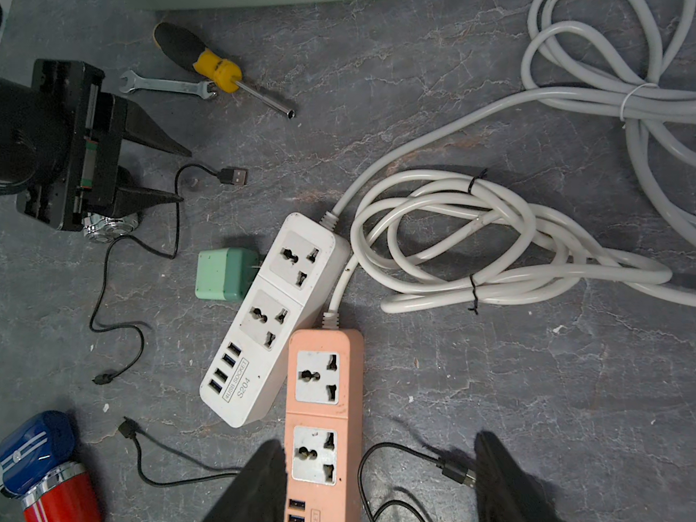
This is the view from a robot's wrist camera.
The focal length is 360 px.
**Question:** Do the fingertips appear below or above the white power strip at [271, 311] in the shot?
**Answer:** The fingertips appear below the white power strip at [271, 311] in the shot.

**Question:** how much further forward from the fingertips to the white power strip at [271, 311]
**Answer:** Approx. 16.9 centimeters.

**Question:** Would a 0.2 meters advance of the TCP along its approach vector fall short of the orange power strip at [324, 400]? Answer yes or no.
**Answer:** No

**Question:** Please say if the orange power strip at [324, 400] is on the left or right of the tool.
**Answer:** Left, that's it.

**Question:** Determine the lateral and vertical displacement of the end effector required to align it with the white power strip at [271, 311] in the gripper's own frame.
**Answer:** To center the white power strip at [271, 311] on the tool axis, the gripper moves 8.2 centimeters to the left and 6.4 centimeters down.

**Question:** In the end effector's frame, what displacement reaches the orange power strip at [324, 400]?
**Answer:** Move the gripper 3.9 centimeters to the left, 10.5 centimeters down and 12.5 centimeters forward.

